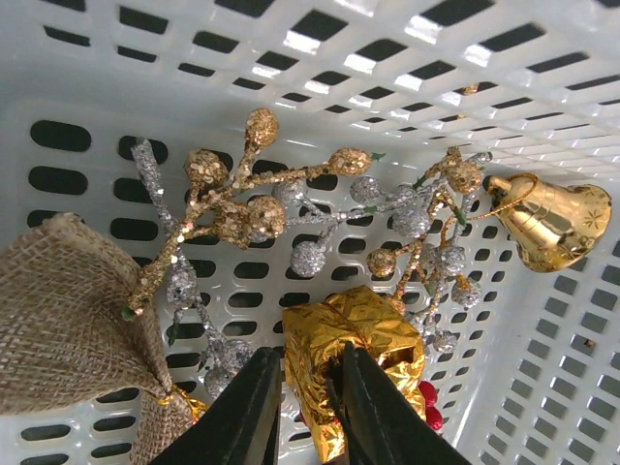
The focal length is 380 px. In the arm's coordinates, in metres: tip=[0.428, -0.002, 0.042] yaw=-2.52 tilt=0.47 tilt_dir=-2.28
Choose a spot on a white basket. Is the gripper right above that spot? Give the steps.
White basket: at (528, 394)
Going straight down, the gripper lands at: (313, 367)
Error right in the picture ≈ 0.111 m
Error up in the picture ≈ -0.061 m
Picture right, in the arm's axes = (cos(yaw), sin(yaw)) = (cos(-2.52), sin(-2.52)) = (-0.813, -0.582)
Picture up, in the arm's axes = (-sin(yaw), cos(yaw)) = (0.582, -0.813)
Move = error right * picture right + error up * picture up = 0.111 * (-0.813, -0.582) + (-0.061) * (0.582, -0.813) = (-0.126, -0.015) m
Goal = tip + move = (0.428, -0.002) + (-0.126, -0.015) = (0.302, -0.017) m
Distance to move = sqrt((-0.126)^2 + (-0.015)^2) = 0.127 m
Lined up (within 0.02 m)? 0.127 >= 0.02, so no
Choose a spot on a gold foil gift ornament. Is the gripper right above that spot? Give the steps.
Gold foil gift ornament: at (356, 315)
Going straight down, the gripper lands at: (313, 367)
Error right in the picture ≈ 0.018 m
Error up in the picture ≈ 0.006 m
Picture right, in the arm's axes = (cos(yaw), sin(yaw)) = (cos(-2.52), sin(-2.52)) = (-0.813, -0.582)
Picture up, in the arm's axes = (-sin(yaw), cos(yaw)) = (0.582, -0.813)
Move = error right * picture right + error up * picture up = 0.018 * (-0.813, -0.582) + 0.006 * (0.582, -0.813) = (-0.011, -0.015) m
Goal = tip + move = (0.428, -0.002) + (-0.011, -0.015) = (0.417, -0.017) m
Distance to move = sqrt((-0.011)^2 + (-0.015)^2) = 0.019 m
Lined up (within 0.02 m)? 0.019 < 0.02, so yes
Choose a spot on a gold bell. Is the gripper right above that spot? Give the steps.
Gold bell: at (556, 223)
Going straight down, the gripper lands at: (313, 367)
Error right in the picture ≈ 0.091 m
Error up in the picture ≈ 0.024 m
Picture right, in the arm's axes = (cos(yaw), sin(yaw)) = (cos(-2.52), sin(-2.52)) = (-0.813, -0.582)
Picture up, in the arm's axes = (-sin(yaw), cos(yaw)) = (0.582, -0.813)
Move = error right * picture right + error up * picture up = 0.091 * (-0.813, -0.582) + 0.024 * (0.582, -0.813) = (-0.060, -0.072) m
Goal = tip + move = (0.428, -0.002) + (-0.060, -0.072) = (0.368, -0.074) m
Distance to move = sqrt((-0.060)^2 + (-0.072)^2) = 0.094 m
Lined up (within 0.02 m)? 0.094 >= 0.02, so no
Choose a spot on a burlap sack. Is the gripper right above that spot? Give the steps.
Burlap sack: at (70, 351)
Going straight down, the gripper lands at: (313, 367)
Error right in the picture ≈ -0.051 m
Error up in the picture ≈ 0.016 m
Picture right, in the arm's axes = (cos(yaw), sin(yaw)) = (cos(-2.52), sin(-2.52)) = (-0.813, -0.582)
Picture up, in the arm's axes = (-sin(yaw), cos(yaw)) = (0.582, -0.813)
Move = error right * picture right + error up * picture up = -0.051 * (-0.813, -0.582) + 0.016 * (0.582, -0.813) = (0.051, 0.017) m
Goal = tip + move = (0.428, -0.002) + (0.051, 0.017) = (0.479, 0.015) m
Distance to move = sqrt(0.051^2 + 0.017^2) = 0.054 m
Lined up (within 0.02 m)? 0.054 >= 0.02, so no
